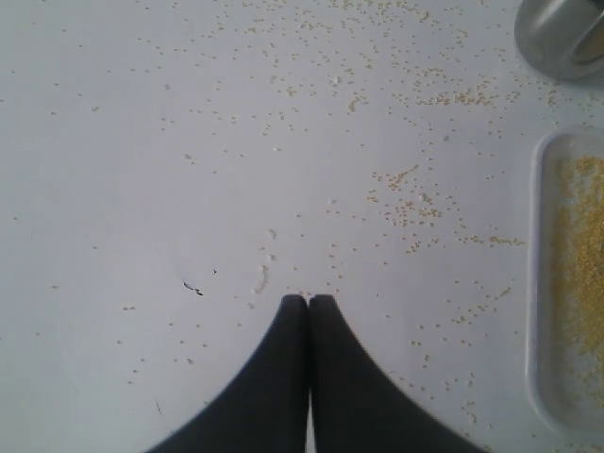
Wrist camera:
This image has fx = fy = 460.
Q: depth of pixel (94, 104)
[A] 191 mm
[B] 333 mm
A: B
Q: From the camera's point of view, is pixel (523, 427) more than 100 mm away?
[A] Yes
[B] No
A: A
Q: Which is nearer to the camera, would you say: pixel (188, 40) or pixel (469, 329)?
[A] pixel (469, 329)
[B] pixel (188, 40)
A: A
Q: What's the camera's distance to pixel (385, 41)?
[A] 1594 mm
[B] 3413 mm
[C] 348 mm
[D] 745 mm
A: C
